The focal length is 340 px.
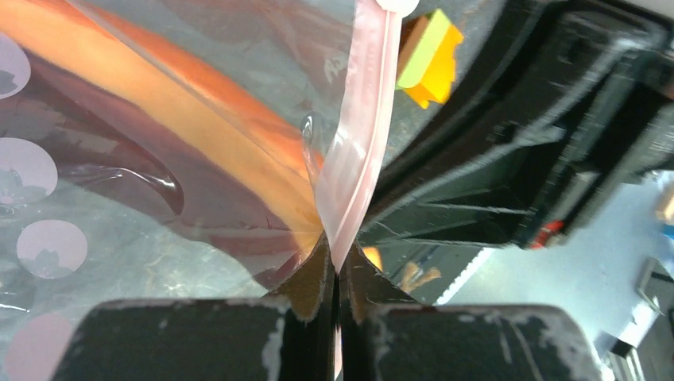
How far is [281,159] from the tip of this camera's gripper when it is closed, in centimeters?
14.1

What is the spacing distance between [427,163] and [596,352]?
652 millimetres

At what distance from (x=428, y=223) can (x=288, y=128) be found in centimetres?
15.8

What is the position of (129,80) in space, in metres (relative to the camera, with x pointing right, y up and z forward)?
(-0.142, 0.074, 0.226)

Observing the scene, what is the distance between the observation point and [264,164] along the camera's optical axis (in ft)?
0.886

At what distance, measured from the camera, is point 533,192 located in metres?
0.145

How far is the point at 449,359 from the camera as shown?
3.0 cm

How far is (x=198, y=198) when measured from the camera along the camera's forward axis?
0.255 m

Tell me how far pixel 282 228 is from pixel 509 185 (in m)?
0.181

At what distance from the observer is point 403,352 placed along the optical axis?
3.0 cm

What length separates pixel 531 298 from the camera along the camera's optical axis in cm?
47.0

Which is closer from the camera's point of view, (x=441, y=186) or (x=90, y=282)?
(x=441, y=186)

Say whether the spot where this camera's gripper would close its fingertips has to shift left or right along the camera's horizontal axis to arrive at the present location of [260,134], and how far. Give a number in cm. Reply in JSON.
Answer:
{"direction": "left", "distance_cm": 6.2}

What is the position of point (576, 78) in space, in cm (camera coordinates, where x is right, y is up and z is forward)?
(7.4, 3.6, 10.7)

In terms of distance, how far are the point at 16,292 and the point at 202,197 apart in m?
0.124

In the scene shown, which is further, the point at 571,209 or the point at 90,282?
the point at 90,282

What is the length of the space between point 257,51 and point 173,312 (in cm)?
26.2

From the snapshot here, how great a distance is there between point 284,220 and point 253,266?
4.6 cm

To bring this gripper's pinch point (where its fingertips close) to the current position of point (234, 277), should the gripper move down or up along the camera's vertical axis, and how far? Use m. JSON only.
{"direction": "down", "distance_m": 0.051}

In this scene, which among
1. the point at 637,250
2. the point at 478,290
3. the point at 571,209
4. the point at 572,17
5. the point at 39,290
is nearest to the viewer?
the point at 572,17

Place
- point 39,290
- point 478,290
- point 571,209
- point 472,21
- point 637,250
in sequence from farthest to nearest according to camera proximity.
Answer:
point 637,250 → point 478,290 → point 472,21 → point 39,290 → point 571,209

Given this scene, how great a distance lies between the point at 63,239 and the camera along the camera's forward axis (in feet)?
0.727

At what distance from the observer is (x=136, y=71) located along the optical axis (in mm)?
227

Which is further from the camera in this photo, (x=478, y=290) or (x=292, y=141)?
(x=478, y=290)

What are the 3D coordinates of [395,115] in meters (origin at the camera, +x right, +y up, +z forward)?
(0.050, 0.072, 0.327)

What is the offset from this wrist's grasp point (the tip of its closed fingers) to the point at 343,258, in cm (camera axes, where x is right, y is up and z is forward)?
(0.2, -0.2, -4.2)

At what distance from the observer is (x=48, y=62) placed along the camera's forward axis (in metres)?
0.208
